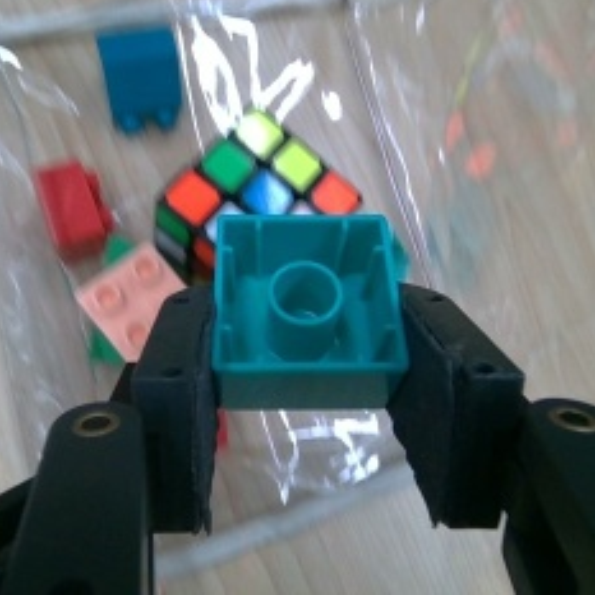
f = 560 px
Prompt: If the image were rotated a full 360 degrees, which side would the pink brick at 123,300 be on, left or right?
Response: left

Prompt: Should the camera pan left to bring the pink brick at 123,300 to the centre of the shot?
Response: yes

Prompt: Scanning the image column by column from right to left, which do you reach first, the colour cube at 259,174 or the blue brick at 141,67?
Response: the colour cube

